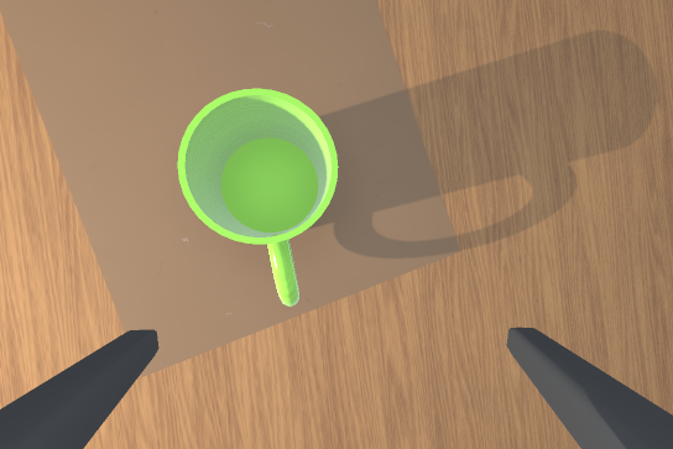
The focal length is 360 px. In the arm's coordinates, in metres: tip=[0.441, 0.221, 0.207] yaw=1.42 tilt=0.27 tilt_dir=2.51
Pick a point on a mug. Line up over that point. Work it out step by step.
Mug: pixel (259, 173)
Going straight down, the gripper lands at: (309, 269)
Error right in the picture: about -0.033 m
Error up in the picture: about 0.065 m
Picture right, in the arm's axes = (cos(yaw), sin(yaw)) = (cos(1.42), sin(1.42)) = (0.150, 0.989)
Picture up, in the arm's axes = (-sin(yaw), cos(yaw)) = (-0.989, 0.150)
Move = error right * picture right + error up * picture up = -0.033 * (0.150, 0.989) + 0.065 * (-0.989, 0.150) = (-0.069, -0.023) m
New position = tip + move = (0.441, 0.221) + (-0.069, -0.023) = (0.372, 0.198) m
Length of the move = sqrt((-0.069)^2 + (-0.023)^2) = 0.073 m
Lined up already (within 0.02 m)? 0.073 >= 0.02, so no
